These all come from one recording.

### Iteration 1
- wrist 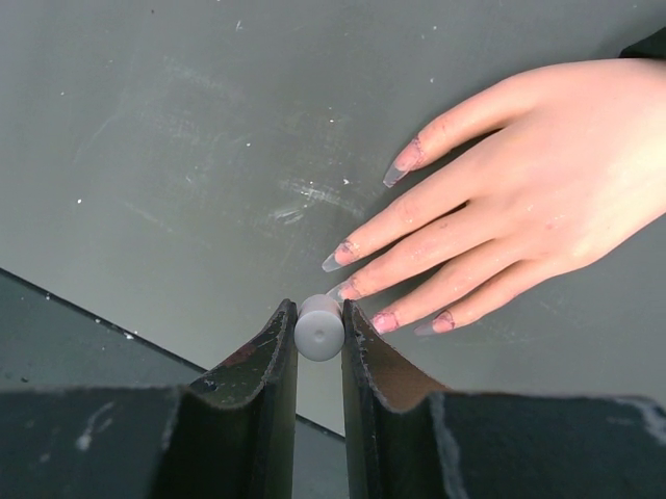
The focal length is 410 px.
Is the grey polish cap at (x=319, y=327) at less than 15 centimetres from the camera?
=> Yep
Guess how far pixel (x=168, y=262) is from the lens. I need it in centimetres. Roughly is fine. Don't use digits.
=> Twenty-three centimetres
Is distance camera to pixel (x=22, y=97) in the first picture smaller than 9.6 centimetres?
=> Nope
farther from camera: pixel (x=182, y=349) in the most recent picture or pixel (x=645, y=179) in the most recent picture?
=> Pixel (x=182, y=349) in the most recent picture

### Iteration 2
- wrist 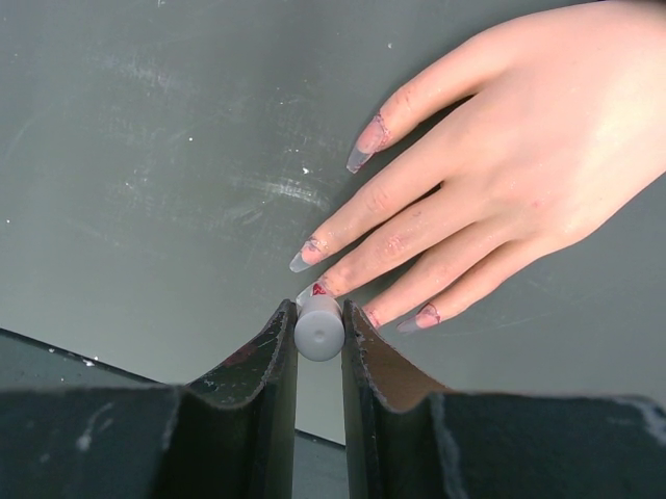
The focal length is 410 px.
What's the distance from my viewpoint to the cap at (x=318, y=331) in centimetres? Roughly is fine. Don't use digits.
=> Twelve centimetres
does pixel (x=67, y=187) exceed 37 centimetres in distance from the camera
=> Nope
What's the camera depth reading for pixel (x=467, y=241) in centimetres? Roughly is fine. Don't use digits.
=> Sixteen centimetres
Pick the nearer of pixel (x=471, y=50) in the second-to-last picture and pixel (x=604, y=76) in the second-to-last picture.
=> Pixel (x=604, y=76) in the second-to-last picture
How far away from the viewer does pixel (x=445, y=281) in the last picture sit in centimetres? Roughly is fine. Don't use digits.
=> Seventeen centimetres
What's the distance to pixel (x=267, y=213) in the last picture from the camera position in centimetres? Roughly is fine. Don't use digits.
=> Nineteen centimetres
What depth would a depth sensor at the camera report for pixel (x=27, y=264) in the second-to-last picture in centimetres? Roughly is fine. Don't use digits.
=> Twenty-five centimetres
